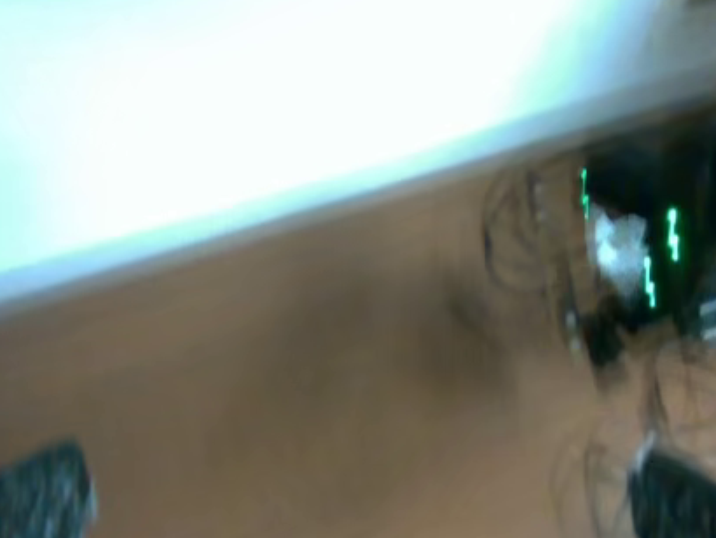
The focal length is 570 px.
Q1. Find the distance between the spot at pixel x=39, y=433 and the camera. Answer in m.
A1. The camera is 0.578 m from the spot at pixel x=39, y=433.

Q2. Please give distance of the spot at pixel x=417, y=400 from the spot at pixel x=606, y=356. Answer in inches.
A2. My estimate is 7.9 in.

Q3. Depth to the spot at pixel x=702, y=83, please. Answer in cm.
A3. 98.7 cm or so.

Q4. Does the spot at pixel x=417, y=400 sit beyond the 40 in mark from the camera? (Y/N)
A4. N

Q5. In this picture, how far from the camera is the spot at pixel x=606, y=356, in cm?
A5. That's 50.7 cm.

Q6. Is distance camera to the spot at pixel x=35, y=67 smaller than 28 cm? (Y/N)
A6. N

